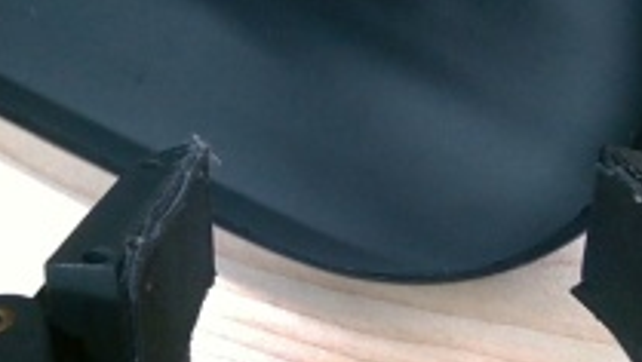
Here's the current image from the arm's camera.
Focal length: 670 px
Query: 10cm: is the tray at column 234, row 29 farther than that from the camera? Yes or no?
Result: yes
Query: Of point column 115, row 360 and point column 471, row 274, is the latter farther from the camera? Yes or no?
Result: yes
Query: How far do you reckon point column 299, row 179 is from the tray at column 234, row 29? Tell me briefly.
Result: Best guess: 5.0cm.
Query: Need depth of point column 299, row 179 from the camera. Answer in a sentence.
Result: I'd say 19.6cm.
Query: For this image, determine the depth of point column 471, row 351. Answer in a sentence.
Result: It's roughly 18.6cm from the lens.
